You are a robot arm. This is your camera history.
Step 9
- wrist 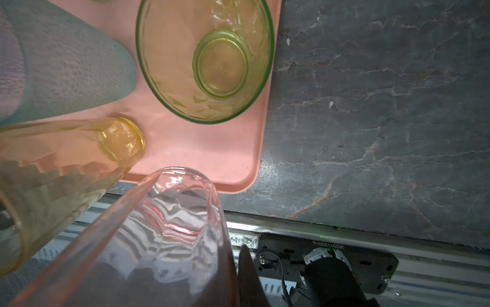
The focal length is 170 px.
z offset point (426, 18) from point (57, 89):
5.9 centimetres
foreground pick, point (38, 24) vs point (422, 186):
Point (38, 24)
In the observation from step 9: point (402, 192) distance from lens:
22.1 centimetres
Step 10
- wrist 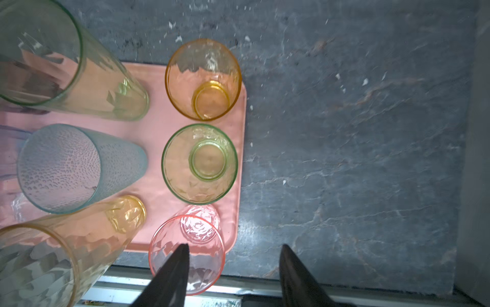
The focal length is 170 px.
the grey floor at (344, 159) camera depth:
28.7 centimetres
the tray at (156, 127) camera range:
27.7 centimetres
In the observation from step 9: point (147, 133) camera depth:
21.8 centimetres
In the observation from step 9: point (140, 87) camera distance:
20.1 centimetres
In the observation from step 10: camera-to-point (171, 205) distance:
27.8 centimetres
